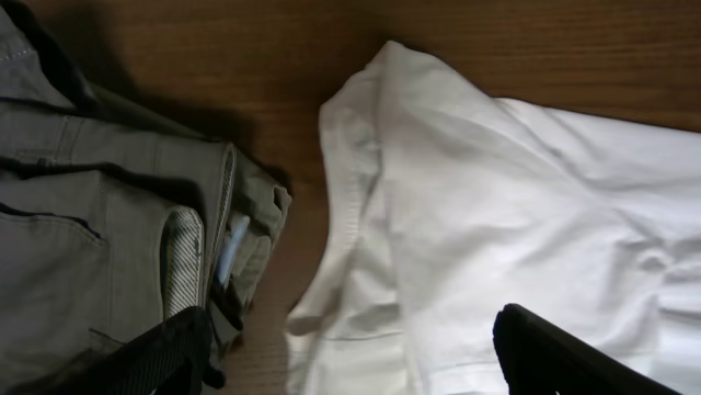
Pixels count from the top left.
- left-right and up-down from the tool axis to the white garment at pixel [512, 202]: 5 inches right; 2 inches down
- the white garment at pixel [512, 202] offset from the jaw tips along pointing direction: 6 inches
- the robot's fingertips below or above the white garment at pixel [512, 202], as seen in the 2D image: below
